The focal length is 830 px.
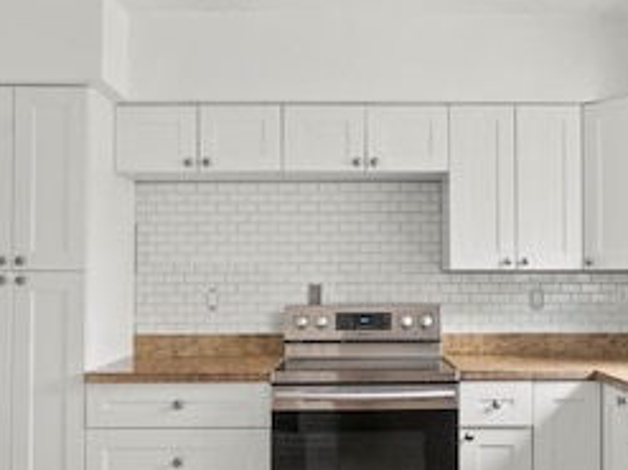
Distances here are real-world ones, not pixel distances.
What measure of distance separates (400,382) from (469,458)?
1.40 ft

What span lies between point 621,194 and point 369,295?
1216 millimetres

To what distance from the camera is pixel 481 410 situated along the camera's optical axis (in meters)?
3.20

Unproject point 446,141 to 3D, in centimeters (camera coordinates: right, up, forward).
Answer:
(58, 40, 363)

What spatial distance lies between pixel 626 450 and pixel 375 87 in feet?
6.01

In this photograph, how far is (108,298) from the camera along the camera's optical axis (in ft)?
11.9

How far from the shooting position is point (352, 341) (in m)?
3.78

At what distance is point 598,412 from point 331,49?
1.90 m

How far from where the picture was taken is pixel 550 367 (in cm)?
330

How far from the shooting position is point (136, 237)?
13.1 ft

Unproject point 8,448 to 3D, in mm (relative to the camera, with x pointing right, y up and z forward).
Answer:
(-1208, -857, 3293)

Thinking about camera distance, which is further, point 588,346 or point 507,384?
point 588,346

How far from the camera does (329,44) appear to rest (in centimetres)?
367

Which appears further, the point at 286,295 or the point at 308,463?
the point at 286,295

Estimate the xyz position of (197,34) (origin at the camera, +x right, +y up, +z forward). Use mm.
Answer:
(-496, 856, 3714)

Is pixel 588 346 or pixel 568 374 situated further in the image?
pixel 588 346

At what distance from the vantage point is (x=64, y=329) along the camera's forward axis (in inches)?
131

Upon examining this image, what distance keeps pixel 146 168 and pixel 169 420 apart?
1108 millimetres

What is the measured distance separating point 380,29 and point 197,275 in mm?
1403

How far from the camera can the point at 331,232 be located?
3.93m

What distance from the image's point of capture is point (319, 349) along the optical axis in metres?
3.78
